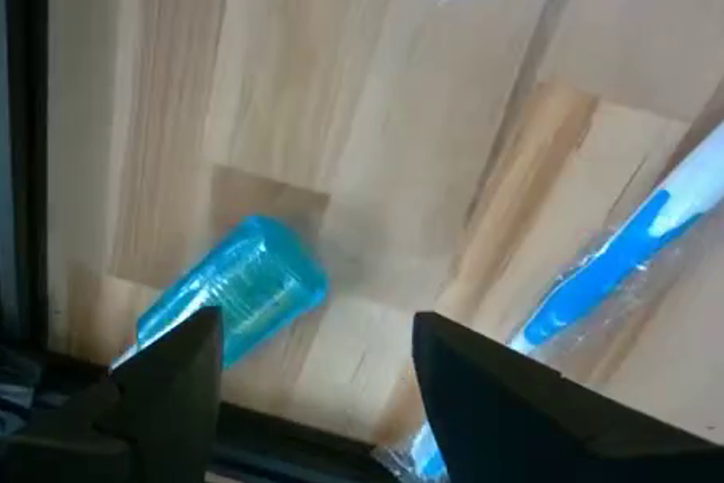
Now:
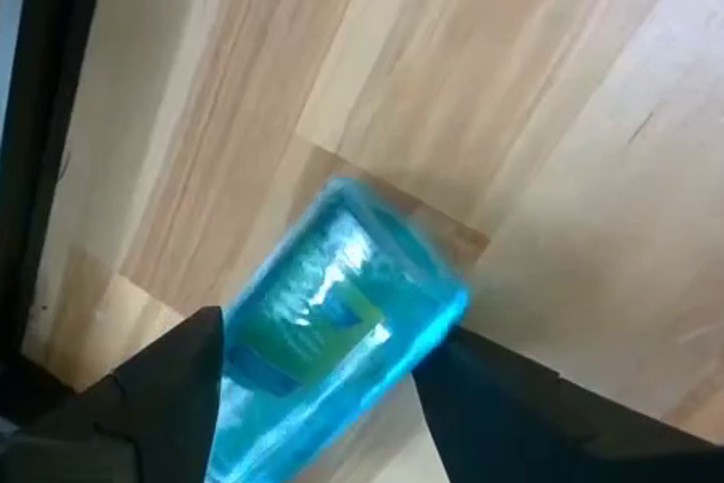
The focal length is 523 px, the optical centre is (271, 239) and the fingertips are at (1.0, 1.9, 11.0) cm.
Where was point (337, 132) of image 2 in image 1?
[226, 155]
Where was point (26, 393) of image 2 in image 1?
[67, 374]
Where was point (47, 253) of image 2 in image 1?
[51, 273]
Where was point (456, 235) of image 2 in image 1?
[310, 201]
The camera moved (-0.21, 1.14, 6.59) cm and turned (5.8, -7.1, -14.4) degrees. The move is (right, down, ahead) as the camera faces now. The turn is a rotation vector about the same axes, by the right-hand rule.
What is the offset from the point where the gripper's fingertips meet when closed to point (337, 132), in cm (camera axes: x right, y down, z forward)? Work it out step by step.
In image 1: (226, 155)
Lens distortion: small
Without the rotation = (226, 155) rotated by (-5.8, 7.1, 14.4) degrees = (306, 208)
Parallax in y = 208 - 132 = 76 px
Pixels from centre = 208 - 239 = -31 px
Depth = (focal length * move down - pixels from centre * move ahead) / parallax = (523 * 1.14 - (-31) * 6.59) / 76 = (596.22 - (-204.29)) / 76 = 800.51 / 76 = 10.5 cm
Right of the camera = (x - centre x) * depth / focal length = (337 - 271) * 10.5 / 523 = 1.3 cm
Down from the camera = (y - centre y) * depth / focal length = (132 - 239) * 10.5 / 523 = -2.1 cm
Offset = (right, down, depth) - fingertips = (1.3, -2.1, 10.5) - (1.0, 1.9, 11.0) = (0.3, -4.0, -0.5) cm
If I closed now, would that point be between the fingertips? no
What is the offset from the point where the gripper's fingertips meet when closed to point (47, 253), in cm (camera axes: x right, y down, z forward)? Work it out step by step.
In image 1: (51, 273)
Lens distortion: small
Without the rotation = (51, 273) rotated by (-5.8, 7.1, 14.4) degrees = (114, 277)
Parallax in x = 114 - 47 = 67 px
Pixels from centre = 114 - 271 = -157 px
Depth = (focal length * move right - pixels from centre * move ahead) / parallax = (523 * (-0.21) - (-157) * 6.59) / 67 = (-109.83 - (-1034.63)) / 67 = 924.8 / 67 = 13.8 cm
Right of the camera = (x - centre x) * depth / focal length = (47 - 271) * 13.8 / 523 = -5.9 cm
Down from the camera = (y - centre y) * depth / focal length = (253 - 239) * 13.8 / 523 = 0.4 cm
Offset = (right, down, depth) - fingertips = (-5.9, 0.4, 13.8) - (1.0, 1.9, 11.0) = (-6.9, -1.5, 2.8) cm
If I closed now, would that point be between the fingertips? no
